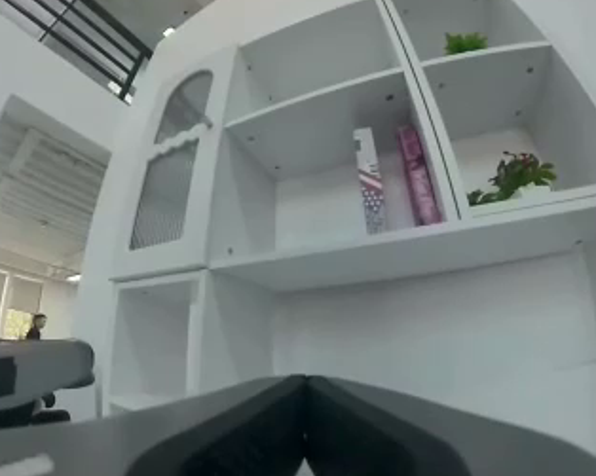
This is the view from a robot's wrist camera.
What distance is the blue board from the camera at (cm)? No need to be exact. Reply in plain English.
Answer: I'd need a view that shows the blue board, and this one doesn't.
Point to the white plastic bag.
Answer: I can't see the white plastic bag here.
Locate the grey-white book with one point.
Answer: column 372, row 183
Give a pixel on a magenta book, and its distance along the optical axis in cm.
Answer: column 418, row 175, 47 cm
